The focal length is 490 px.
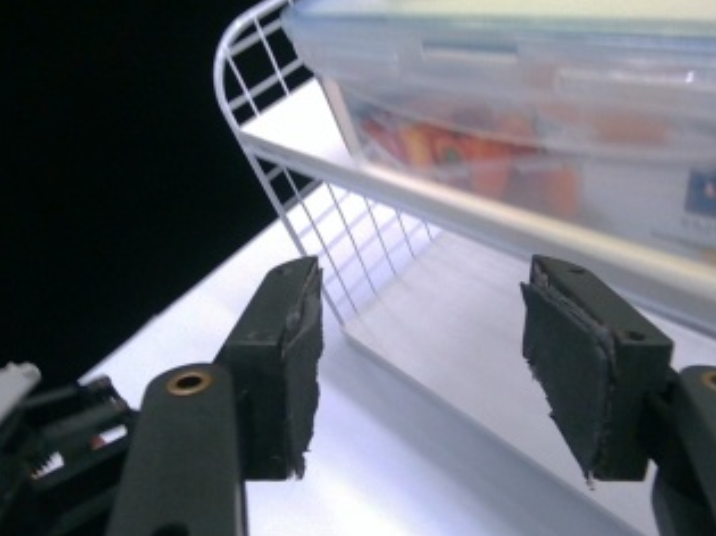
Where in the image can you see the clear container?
(605,121)

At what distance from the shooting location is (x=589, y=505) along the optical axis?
0.275 meters

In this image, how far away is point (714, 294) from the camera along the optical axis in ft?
0.396

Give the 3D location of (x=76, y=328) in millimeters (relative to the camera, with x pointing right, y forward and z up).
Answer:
(-668, 1199, -143)

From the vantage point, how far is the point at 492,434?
31.2cm

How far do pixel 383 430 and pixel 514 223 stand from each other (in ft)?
0.777

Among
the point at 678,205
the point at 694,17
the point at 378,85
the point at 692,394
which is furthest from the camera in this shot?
the point at 378,85

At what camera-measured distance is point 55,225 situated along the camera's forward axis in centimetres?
107.8

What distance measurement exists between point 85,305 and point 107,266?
10.6cm

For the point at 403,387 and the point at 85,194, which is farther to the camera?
the point at 85,194

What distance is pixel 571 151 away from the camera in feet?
0.419

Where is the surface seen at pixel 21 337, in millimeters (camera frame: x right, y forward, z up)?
(-748, 1129, -155)

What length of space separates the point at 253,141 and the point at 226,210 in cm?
106.8

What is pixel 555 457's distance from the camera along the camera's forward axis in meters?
0.286

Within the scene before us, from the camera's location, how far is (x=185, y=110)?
1.148 metres

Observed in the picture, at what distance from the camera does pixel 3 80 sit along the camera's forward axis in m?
0.922

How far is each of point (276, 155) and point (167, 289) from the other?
1.126 m

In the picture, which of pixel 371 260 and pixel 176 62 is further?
pixel 176 62
